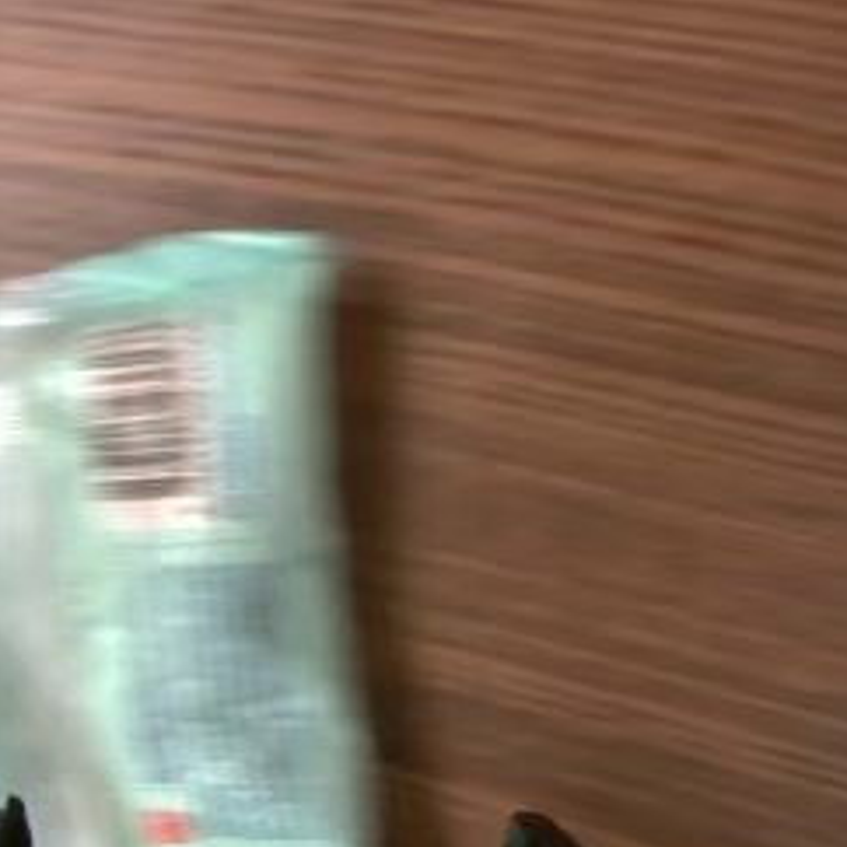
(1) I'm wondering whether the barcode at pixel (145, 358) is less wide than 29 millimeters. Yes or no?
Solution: yes
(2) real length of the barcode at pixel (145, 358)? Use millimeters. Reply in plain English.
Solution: The longest visible dimension of the barcode at pixel (145, 358) is 27 millimeters.
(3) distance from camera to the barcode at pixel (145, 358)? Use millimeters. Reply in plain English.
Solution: The picture puts the barcode at pixel (145, 358) at a depth of 153 millimeters.
